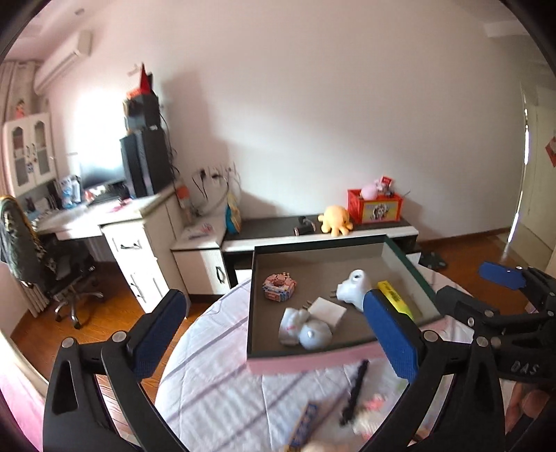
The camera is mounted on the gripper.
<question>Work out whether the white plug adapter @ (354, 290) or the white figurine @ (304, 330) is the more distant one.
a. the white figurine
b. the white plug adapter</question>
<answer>b</answer>
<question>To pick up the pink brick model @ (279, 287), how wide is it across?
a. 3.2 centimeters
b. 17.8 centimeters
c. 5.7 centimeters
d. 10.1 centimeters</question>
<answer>c</answer>
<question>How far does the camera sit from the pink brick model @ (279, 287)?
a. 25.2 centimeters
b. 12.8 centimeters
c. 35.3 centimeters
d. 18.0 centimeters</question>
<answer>c</answer>
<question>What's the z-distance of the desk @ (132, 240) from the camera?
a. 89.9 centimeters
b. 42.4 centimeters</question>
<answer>a</answer>
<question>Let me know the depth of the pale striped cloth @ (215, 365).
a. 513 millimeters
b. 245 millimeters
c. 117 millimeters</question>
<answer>b</answer>
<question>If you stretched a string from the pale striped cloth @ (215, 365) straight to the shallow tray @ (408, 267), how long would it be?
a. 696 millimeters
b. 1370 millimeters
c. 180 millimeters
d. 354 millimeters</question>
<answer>d</answer>
